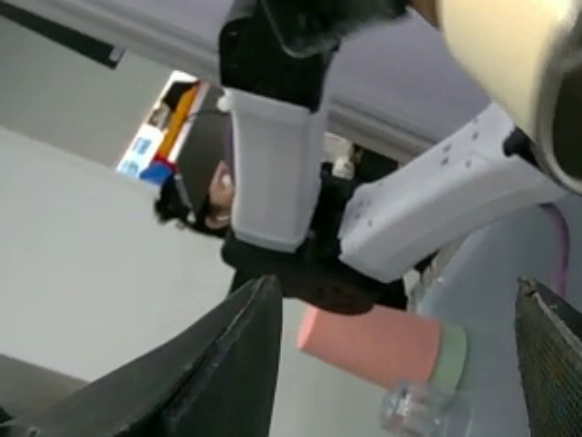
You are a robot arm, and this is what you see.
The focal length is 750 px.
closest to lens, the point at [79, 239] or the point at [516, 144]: the point at [516, 144]
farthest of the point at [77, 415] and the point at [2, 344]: the point at [2, 344]
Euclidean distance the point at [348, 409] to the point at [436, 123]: 56.3 inches
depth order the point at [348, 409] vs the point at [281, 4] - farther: the point at [348, 409]
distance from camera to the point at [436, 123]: 30.4 inches
